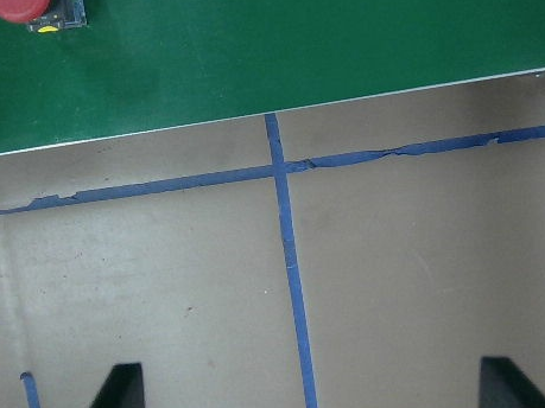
- If I'm looking through this camera, how far away is the point at (75,203)? I need it in inches. Leave out the unit.
= 18.5
- Say the depth of the point at (157,356). I need it in inches. Leave out the unit.
= 19.3
- what's the real distance the point at (476,173) to the point at (69,75)
I need it in inches. Leave out the unit.
= 12.9
- what is distance of the point at (69,75) to the camera
I need it in inches. Leave out the unit.
= 15.0
- What distance is there between the point at (290,139) and the point at (398,125)? I need it in inches. Leave out the unit.
= 3.5
